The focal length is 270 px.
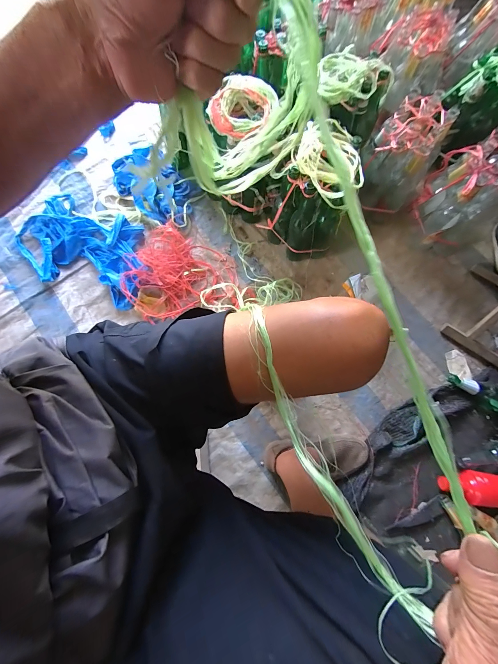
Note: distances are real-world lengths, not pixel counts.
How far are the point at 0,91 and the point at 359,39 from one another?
131.2 centimetres

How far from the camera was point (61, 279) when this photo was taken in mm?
872

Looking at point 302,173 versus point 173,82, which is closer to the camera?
point 173,82

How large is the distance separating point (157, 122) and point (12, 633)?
1.314 metres

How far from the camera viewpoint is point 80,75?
201 mm

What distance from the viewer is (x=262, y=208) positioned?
2.800ft

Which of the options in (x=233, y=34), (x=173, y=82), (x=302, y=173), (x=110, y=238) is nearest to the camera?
(x=233, y=34)

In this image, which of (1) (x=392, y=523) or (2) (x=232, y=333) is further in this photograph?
(1) (x=392, y=523)

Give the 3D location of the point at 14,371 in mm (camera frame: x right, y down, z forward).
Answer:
(-282, 48, 320)

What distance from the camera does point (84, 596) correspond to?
0.806 feet

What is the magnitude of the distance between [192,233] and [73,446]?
79.5 cm

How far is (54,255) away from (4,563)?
95.6 centimetres

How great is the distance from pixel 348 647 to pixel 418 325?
0.839 metres

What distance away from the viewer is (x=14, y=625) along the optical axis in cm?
19.7

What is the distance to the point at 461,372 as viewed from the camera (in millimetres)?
855

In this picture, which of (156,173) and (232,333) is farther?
(156,173)

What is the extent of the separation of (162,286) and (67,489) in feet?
2.061

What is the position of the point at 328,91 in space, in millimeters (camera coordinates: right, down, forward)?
(209, -634, 703)

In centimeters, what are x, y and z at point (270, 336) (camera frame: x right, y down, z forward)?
(2.3, 0.4, 28.6)

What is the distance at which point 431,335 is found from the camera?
87.1cm

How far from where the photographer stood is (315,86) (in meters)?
0.233

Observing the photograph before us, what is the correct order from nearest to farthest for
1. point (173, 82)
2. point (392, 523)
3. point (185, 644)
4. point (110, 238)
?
point (173, 82), point (185, 644), point (392, 523), point (110, 238)

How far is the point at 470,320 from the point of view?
2.982 feet
